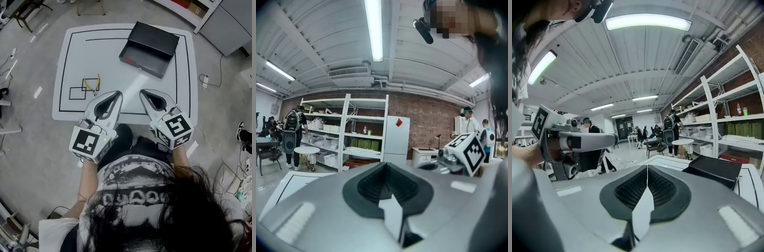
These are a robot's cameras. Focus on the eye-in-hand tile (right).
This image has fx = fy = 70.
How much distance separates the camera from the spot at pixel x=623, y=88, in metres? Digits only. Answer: 3.002
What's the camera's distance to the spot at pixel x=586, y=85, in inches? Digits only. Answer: 87.4
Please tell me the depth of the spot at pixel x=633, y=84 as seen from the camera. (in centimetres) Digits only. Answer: 281.8
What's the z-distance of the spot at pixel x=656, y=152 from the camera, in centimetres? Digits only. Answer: 301.9
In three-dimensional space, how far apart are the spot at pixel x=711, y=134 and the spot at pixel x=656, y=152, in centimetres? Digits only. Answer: 224.1
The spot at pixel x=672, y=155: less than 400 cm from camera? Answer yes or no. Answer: Yes
